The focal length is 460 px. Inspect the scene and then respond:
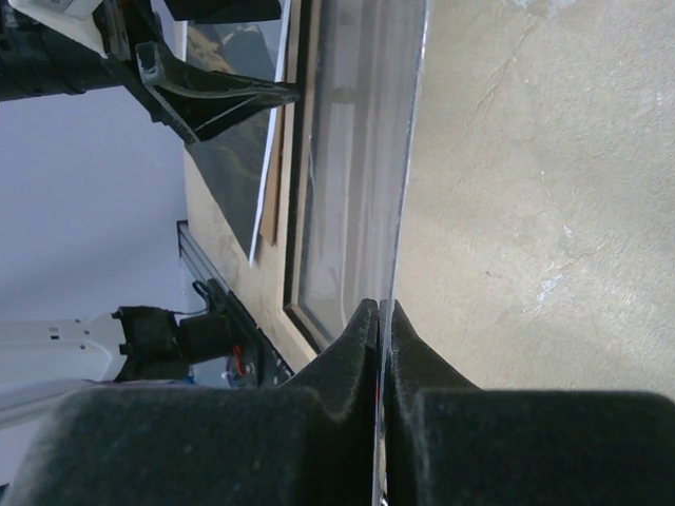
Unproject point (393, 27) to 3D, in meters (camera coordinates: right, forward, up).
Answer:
(0.034, 0.271, 0.134)

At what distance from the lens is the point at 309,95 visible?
366 millimetres

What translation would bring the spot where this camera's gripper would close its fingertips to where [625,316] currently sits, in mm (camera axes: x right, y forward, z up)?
(101, 23, -8)

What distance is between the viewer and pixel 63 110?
2.259 feet

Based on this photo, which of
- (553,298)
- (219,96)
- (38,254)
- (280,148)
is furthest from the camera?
(38,254)

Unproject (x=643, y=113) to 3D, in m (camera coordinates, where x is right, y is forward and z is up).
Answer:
(0.111, 0.155, 0.051)

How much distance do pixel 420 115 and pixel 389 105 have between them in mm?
34

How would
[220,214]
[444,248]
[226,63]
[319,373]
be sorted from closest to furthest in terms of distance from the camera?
[319,373]
[444,248]
[226,63]
[220,214]

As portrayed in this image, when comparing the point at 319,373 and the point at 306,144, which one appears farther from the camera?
the point at 306,144

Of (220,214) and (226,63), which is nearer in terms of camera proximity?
(226,63)

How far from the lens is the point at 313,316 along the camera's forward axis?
1.403 ft

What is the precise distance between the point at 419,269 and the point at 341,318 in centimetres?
11.8

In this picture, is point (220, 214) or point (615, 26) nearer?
point (615, 26)

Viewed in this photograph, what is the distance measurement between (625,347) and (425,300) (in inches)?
4.90

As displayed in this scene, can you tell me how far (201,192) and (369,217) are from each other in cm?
43.1

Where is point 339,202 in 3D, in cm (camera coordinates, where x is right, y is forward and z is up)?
(0.2, 35.4, 3.8)

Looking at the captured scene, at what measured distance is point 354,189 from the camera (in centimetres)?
33.4

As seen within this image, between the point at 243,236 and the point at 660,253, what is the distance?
454 mm

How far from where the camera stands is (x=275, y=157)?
0.434 metres

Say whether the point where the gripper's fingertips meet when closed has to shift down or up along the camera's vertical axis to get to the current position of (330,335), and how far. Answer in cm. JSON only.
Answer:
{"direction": "down", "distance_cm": 5.5}

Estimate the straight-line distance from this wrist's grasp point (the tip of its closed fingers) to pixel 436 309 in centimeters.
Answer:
13.4

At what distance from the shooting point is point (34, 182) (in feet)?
2.319

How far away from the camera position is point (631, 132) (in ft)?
0.524

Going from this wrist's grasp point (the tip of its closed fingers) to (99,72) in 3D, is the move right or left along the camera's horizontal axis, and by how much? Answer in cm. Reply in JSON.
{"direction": "left", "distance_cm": 15.3}

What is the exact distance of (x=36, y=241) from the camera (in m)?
0.742

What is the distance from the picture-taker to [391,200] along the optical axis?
0.974ft

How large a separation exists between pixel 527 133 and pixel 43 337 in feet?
1.640
